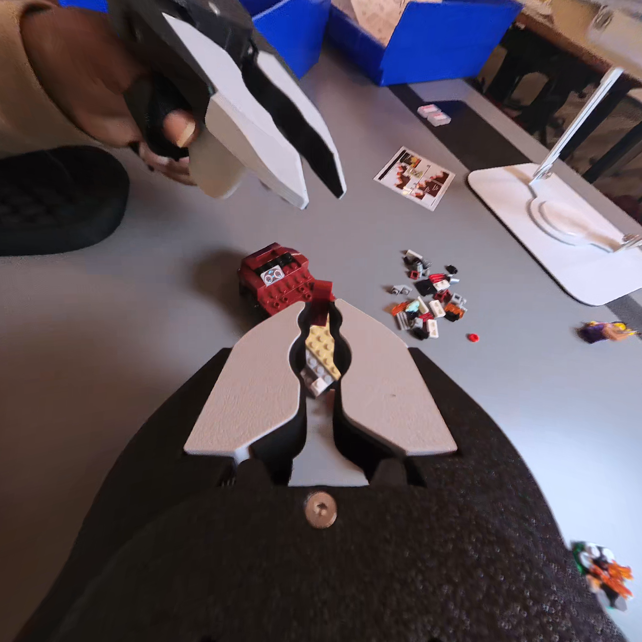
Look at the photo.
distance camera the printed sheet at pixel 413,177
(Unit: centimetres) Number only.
35

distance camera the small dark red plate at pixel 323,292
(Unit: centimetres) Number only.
14

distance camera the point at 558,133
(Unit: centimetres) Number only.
196

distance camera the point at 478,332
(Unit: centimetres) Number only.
25

